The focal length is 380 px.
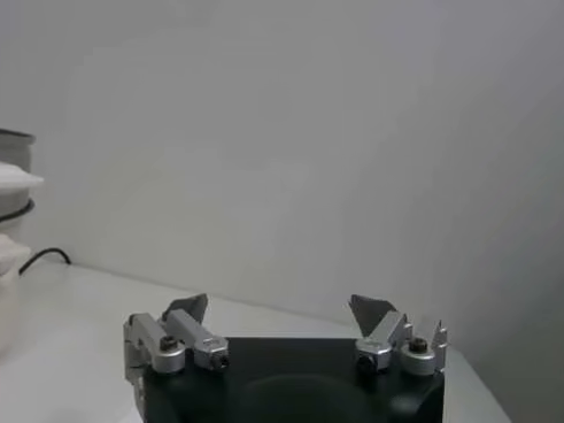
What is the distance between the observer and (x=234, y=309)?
572mm

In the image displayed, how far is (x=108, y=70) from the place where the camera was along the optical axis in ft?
1.96

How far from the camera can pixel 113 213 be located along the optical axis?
2.013 feet

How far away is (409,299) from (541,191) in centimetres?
23.4

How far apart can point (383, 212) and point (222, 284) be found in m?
0.28

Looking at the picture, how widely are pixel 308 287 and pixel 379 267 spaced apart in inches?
4.42

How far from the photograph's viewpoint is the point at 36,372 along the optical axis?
354 millimetres

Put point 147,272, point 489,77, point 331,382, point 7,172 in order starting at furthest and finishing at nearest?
point 147,272, point 489,77, point 7,172, point 331,382

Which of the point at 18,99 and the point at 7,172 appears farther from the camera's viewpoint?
the point at 18,99

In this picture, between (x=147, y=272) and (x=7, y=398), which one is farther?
(x=147, y=272)

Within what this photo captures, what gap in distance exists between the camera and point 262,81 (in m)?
0.56

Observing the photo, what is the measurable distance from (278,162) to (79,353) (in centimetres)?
35.7

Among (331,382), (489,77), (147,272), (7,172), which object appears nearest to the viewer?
(331,382)

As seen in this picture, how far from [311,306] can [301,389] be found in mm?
469

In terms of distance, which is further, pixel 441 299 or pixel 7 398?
pixel 441 299

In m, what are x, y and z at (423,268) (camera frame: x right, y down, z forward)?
(0.208, 0.084, 0.566)

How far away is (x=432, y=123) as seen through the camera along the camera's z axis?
53.5 centimetres

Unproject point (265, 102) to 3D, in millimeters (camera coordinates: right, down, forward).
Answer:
(-25, -161, 559)

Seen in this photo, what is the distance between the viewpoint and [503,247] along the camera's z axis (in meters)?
0.55

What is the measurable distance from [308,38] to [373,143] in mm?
176

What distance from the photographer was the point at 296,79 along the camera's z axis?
0.55 metres

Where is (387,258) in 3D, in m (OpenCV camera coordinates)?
(0.157, 0.069, 0.569)

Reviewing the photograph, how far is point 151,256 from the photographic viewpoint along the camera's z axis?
0.61 m
